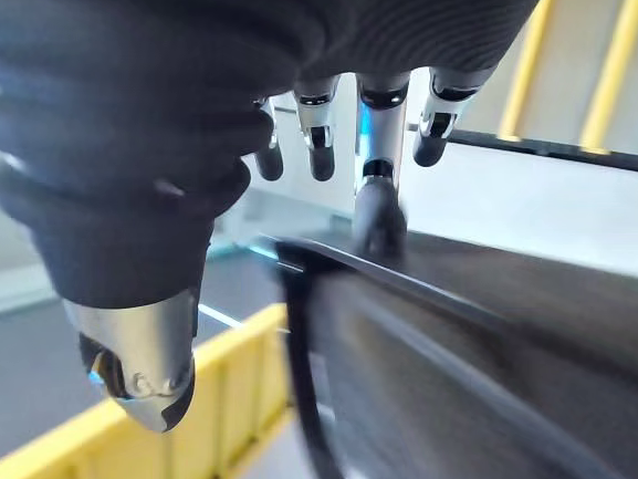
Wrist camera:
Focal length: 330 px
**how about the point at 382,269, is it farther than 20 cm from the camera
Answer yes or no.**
No.

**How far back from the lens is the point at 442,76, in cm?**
From the viewpoint of this photo, the point at 442,76 is 13.2 cm away.

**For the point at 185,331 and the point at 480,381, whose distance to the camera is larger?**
Of the point at 185,331 and the point at 480,381, the camera is farther from the point at 480,381.

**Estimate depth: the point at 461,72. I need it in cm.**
As far as I can tell, the point at 461,72 is 11.7 cm from the camera.

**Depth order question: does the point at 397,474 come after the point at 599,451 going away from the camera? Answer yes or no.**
Yes.

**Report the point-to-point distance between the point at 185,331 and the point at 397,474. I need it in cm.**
The distance of the point at 185,331 from the point at 397,474 is about 18.2 cm.

